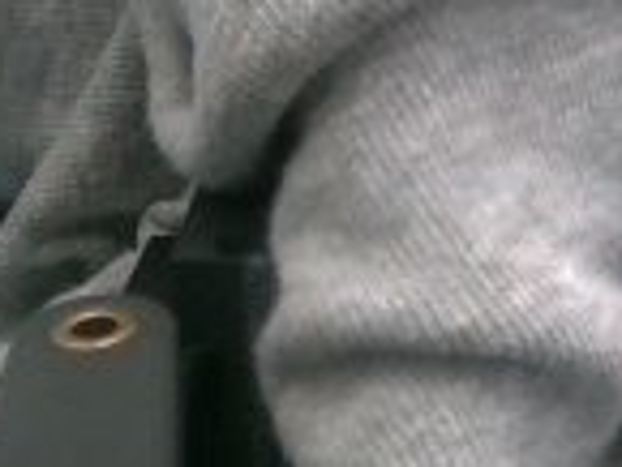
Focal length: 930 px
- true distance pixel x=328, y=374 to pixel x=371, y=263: 1.0 centimetres.
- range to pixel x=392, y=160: 7.7 centimetres.
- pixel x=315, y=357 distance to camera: 7.7 centimetres.
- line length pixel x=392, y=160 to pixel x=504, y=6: 1.6 centimetres.
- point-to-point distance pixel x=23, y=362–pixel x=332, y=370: 2.5 centimetres.
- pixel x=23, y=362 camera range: 7.6 centimetres.
